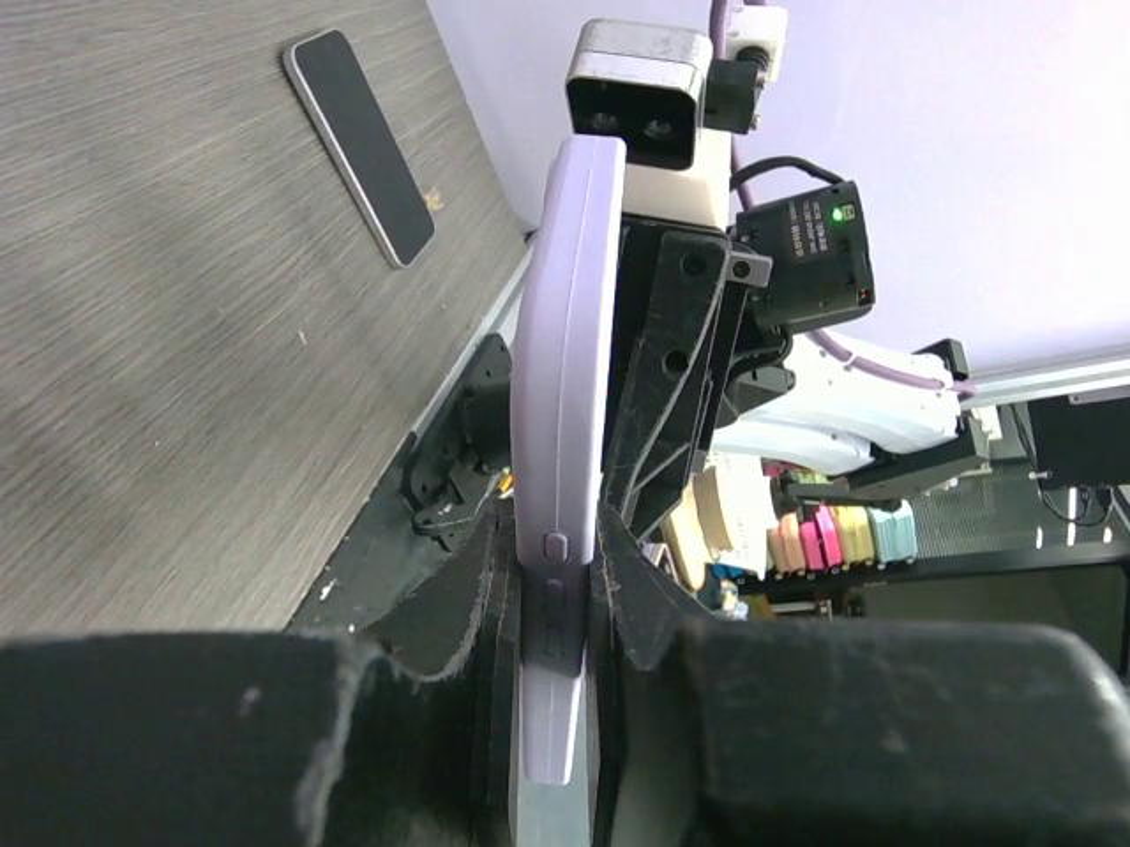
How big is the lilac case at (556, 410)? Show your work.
True span ≈ 11.3 cm
Endpoints: (527, 776), (578, 136)
Apparent span = √((578 - 527)² + (776 - 136)²) = 642 px
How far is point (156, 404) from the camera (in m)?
0.292
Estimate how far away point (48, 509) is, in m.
0.245
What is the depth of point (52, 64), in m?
0.275
